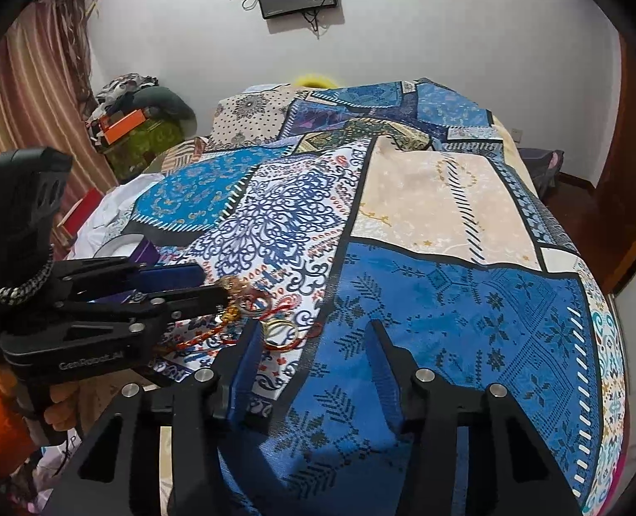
Prompt: In this picture, how far from the camera is pixel 153,278, in centimetres? Return JSON.
Response: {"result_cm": 15.4}

Prompt: In this picture, how far from the camera is pixel 106,361, in centimetres? Return JSON.
Response: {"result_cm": 7.3}

Prompt: In this picture, how far from the camera is pixel 261,225, in centimetres? Return JSON.
Response: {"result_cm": 19.8}

Prompt: In this picture, how far from the camera is pixel 266,375, in centimetres? Return JSON.
Response: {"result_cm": 11.2}

Prompt: In this picture, how far from the camera is pixel 251,183, in centimetres? Return JSON.
Response: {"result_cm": 32.2}

Prompt: In this picture, how far from the camera is pixel 455,148, in centimetres? Return JSON.
Response: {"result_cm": 42.2}

